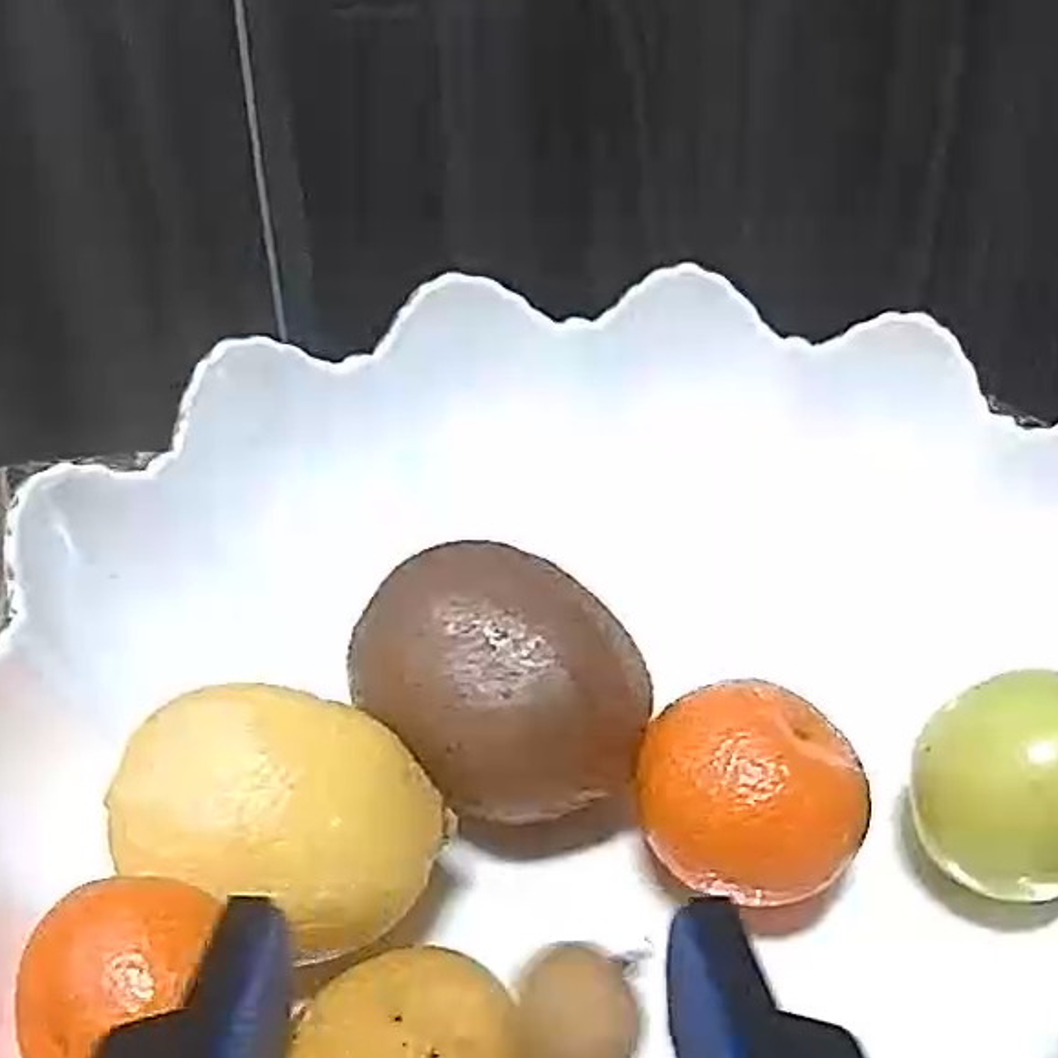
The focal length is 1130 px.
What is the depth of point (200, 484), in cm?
26.4
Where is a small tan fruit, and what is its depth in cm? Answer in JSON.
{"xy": [584, 1005], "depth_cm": 16.1}
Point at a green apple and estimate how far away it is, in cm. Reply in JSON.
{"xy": [1020, 784], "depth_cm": 20.0}
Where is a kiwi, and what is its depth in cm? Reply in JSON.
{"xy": [500, 680], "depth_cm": 21.7}
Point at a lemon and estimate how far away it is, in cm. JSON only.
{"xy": [273, 817], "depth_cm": 19.1}
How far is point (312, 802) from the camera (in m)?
0.19
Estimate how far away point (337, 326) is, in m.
0.69
